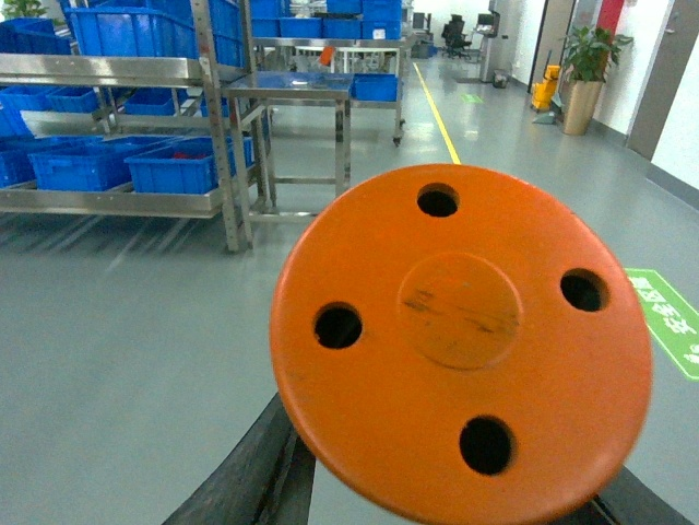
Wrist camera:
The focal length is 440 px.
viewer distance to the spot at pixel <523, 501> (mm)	67
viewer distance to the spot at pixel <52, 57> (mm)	1612
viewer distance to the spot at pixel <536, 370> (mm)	76
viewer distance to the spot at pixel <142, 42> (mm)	1586
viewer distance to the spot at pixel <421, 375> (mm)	76
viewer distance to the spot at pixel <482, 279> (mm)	81
